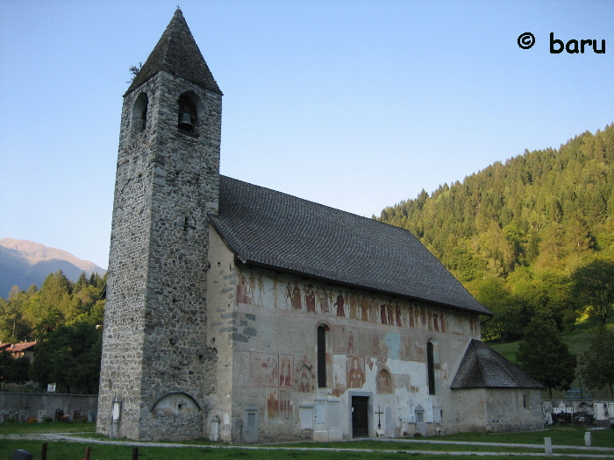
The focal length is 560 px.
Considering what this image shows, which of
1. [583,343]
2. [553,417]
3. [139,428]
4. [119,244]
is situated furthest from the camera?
[583,343]

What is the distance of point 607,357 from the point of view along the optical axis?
141 ft

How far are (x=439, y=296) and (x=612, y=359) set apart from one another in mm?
20156

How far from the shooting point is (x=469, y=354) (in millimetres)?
33125

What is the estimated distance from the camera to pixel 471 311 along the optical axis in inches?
1328

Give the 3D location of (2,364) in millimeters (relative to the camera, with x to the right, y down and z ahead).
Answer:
(-31728, 13970, 58344)

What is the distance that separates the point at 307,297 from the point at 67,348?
145ft

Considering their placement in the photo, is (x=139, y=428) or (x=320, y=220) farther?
(x=320, y=220)

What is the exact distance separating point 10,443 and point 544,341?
41.4 metres

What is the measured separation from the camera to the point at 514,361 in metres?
63.6

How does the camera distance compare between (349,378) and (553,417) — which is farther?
(553,417)

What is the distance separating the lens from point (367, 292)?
27.5 meters

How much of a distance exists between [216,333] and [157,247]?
416 cm

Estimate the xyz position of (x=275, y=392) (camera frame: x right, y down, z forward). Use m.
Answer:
(-1.25, 6.55, 22.50)

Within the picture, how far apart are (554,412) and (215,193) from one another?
29640mm

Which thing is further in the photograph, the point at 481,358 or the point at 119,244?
the point at 481,358

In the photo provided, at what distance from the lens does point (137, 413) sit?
2022 cm

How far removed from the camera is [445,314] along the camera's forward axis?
3231 centimetres

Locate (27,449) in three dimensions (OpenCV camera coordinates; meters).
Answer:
(-7.66, 6.02, 15.38)

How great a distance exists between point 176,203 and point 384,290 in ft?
35.8

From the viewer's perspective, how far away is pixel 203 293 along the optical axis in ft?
76.8

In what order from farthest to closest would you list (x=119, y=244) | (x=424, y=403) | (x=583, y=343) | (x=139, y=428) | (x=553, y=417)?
(x=583, y=343), (x=553, y=417), (x=424, y=403), (x=119, y=244), (x=139, y=428)

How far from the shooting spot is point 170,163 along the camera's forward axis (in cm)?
2348
